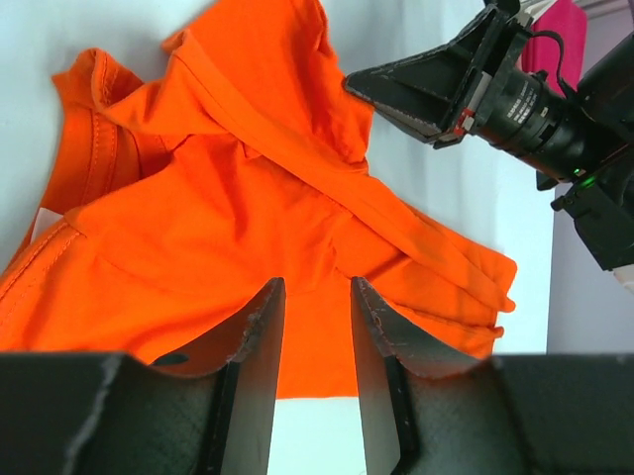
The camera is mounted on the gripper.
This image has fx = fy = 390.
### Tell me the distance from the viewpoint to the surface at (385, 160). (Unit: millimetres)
394 mm

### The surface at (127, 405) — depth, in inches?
1.5 in

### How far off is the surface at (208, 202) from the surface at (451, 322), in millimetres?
366 mm

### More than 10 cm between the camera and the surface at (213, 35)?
Yes

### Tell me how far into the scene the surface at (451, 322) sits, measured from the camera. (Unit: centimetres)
49.4 cm

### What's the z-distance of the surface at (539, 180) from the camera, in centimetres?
34.9 cm

